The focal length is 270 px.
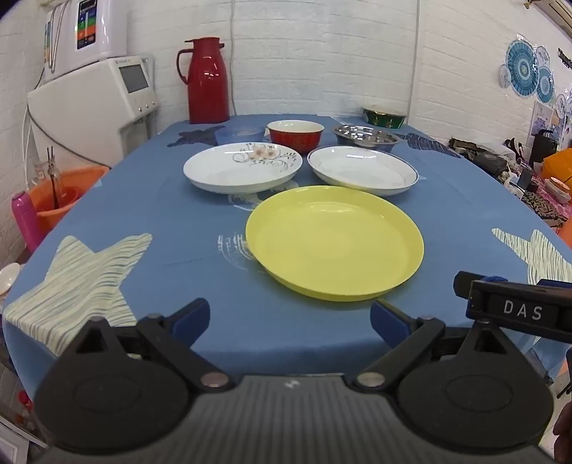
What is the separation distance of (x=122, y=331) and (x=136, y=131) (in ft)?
2.960

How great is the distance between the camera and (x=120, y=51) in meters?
0.546

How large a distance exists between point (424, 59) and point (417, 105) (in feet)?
0.666

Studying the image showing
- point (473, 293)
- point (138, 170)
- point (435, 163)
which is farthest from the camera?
point (435, 163)

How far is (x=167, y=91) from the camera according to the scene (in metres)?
0.772

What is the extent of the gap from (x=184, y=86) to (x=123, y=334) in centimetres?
95.6

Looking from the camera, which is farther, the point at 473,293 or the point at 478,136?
the point at 478,136

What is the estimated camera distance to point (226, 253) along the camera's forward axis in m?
0.262

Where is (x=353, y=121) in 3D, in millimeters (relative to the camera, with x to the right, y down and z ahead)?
(193, -387, 821)

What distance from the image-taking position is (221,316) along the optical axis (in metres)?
0.200

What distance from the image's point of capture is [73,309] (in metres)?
0.181

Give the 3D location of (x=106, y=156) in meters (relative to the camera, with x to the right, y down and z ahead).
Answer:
(-0.591, -0.253, 0.655)

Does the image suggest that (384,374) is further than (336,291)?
No

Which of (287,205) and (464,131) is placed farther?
(464,131)

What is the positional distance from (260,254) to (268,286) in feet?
0.124

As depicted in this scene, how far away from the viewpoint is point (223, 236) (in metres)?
0.284

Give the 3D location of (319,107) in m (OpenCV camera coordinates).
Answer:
(0.086, -0.469, 0.881)

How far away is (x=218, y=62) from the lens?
683 mm

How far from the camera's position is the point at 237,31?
0.685 metres

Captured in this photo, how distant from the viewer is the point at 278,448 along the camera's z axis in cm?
3.9

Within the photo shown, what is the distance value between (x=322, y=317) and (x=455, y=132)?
1157mm

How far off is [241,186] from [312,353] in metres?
0.217

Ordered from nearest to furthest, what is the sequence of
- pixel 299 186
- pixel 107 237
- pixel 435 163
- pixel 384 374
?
1. pixel 384 374
2. pixel 107 237
3. pixel 299 186
4. pixel 435 163
